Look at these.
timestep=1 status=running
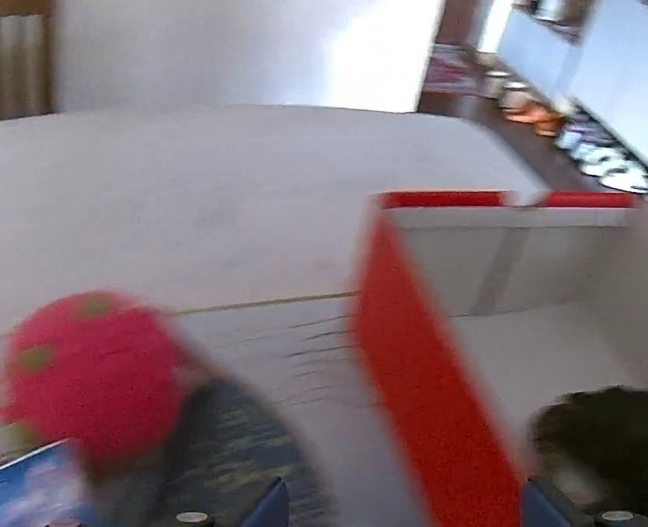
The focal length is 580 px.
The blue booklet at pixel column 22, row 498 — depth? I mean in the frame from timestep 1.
approximately 203 millimetres
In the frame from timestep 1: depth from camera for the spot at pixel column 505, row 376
approximately 369 millimetres
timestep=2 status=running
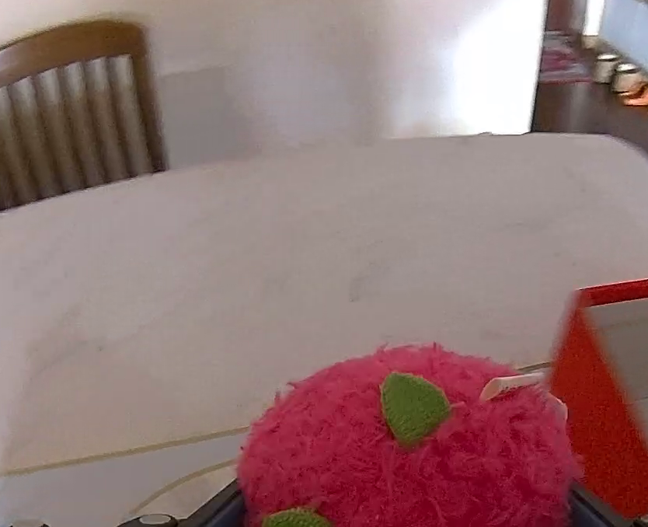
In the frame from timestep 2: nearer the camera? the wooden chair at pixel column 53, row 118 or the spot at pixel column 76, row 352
the spot at pixel column 76, row 352
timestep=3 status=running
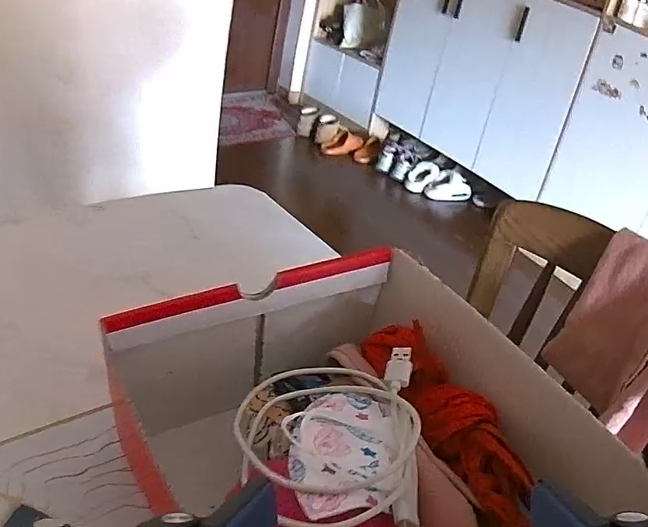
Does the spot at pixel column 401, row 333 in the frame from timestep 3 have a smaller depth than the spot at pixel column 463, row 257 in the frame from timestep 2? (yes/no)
yes
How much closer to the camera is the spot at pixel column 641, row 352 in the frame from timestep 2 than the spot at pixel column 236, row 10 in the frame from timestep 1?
916 millimetres
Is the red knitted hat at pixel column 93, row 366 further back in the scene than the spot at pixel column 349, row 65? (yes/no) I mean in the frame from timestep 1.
no
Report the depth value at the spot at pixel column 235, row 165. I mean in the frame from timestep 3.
approximately 2548 millimetres
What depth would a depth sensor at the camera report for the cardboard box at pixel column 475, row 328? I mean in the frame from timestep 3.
approximately 354 millimetres
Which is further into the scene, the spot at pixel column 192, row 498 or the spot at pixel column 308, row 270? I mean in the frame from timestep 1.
the spot at pixel column 308, row 270
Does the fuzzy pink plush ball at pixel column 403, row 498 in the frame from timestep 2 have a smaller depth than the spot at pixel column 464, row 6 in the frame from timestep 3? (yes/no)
yes
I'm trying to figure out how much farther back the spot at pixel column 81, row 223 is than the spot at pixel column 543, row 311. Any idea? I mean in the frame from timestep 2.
approximately 123 millimetres
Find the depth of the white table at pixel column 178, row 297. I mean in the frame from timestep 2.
approximately 423 millimetres
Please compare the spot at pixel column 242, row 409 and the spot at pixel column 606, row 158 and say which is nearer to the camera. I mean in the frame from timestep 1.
the spot at pixel column 242, row 409
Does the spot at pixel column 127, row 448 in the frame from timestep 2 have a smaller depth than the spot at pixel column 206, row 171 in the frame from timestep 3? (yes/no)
yes
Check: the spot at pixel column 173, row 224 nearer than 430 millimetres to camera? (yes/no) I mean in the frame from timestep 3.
no
